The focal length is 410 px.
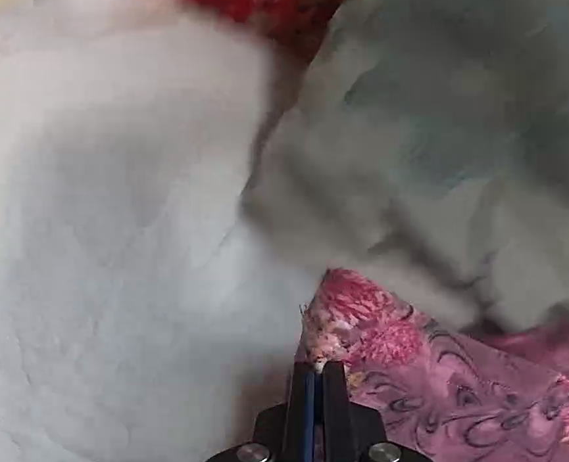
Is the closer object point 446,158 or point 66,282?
point 66,282

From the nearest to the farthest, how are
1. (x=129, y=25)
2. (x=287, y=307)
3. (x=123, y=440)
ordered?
(x=123, y=440) → (x=287, y=307) → (x=129, y=25)

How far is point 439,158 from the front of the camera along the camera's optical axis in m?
0.17

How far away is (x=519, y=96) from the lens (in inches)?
6.37

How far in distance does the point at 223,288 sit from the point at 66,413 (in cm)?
7.5

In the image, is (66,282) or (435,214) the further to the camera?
(435,214)

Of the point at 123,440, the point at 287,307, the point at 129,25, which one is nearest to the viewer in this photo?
the point at 123,440

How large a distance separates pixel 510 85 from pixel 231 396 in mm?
181

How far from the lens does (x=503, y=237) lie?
0.18 metres

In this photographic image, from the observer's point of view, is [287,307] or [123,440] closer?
[123,440]

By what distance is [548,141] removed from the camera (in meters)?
0.16

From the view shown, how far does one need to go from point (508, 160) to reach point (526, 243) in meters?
0.04

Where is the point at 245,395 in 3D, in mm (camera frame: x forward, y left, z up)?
(135, 15, -58)

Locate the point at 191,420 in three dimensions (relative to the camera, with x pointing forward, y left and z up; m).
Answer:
(0.124, 0.033, -0.063)

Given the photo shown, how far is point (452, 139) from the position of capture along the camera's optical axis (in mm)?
170

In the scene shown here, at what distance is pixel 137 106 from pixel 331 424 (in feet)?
0.55

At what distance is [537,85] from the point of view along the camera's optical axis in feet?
0.52

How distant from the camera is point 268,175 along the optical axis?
188 mm

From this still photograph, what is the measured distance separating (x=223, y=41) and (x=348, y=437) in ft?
0.76

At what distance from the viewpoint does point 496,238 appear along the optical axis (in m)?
0.18

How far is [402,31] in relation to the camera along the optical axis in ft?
0.57

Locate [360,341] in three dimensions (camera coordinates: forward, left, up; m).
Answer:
(0.142, -0.028, -0.040)

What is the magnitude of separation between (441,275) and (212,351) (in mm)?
116
